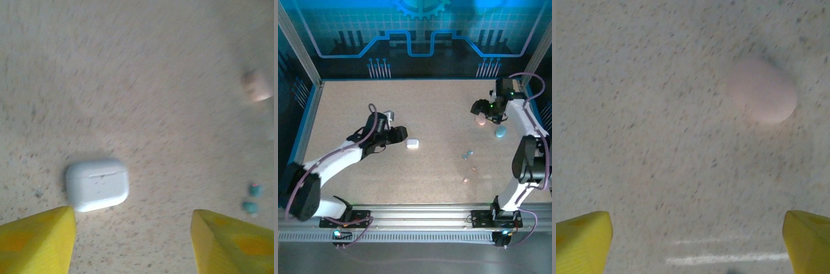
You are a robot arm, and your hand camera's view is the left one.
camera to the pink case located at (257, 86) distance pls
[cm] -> Its depth is about 41.2 centimeters.
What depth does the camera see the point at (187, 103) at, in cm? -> It's about 32.6 centimeters away.
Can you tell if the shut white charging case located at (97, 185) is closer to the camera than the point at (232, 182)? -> yep
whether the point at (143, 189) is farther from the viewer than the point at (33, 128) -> yep
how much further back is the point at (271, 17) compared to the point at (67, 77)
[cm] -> That's about 34.5 centimeters.
